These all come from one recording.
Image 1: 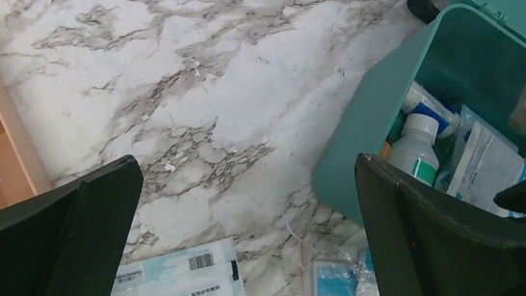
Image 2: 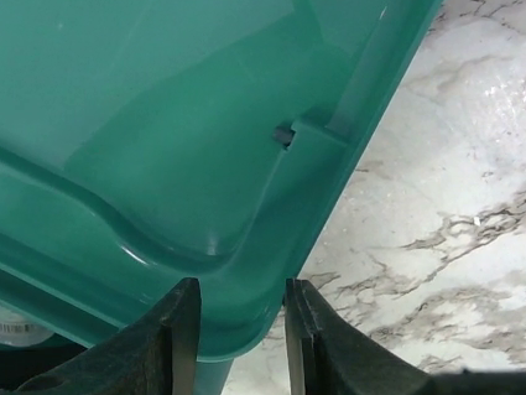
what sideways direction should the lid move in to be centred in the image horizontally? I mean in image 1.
left
